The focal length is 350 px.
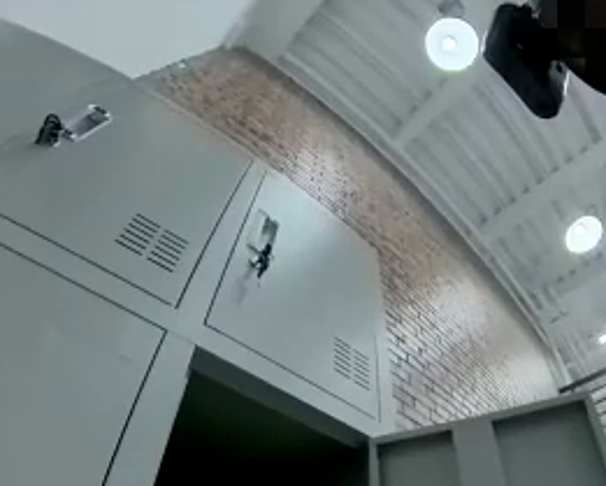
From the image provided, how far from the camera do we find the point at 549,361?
157.86 inches

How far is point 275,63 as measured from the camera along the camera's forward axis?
3.630 meters

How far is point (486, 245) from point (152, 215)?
4.505m

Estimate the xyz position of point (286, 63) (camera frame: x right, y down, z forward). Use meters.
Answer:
(-0.140, -1.797, 3.643)

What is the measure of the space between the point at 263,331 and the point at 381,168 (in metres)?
3.144

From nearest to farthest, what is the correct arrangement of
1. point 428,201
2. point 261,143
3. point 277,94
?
point 261,143 < point 277,94 < point 428,201

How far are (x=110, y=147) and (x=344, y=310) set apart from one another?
15.30 inches

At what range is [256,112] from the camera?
87.23 inches

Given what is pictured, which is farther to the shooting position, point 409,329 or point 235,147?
point 409,329

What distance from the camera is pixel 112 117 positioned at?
1.610ft

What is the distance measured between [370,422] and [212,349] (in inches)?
8.67

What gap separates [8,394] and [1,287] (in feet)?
0.300

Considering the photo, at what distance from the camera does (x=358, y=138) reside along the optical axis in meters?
3.563

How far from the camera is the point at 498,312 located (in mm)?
3187

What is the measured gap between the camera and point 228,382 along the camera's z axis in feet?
1.034

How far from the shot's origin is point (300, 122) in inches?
104.09

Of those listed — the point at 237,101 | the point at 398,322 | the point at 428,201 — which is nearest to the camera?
the point at 398,322

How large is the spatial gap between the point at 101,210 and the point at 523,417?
496 millimetres

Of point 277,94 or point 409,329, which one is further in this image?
point 277,94

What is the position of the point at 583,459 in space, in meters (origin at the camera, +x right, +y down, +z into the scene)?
(0.276, 0.175, 0.242)

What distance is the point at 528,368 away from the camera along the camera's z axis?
2.886m

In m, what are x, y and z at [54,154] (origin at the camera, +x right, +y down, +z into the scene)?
(-0.272, -0.119, 0.366)
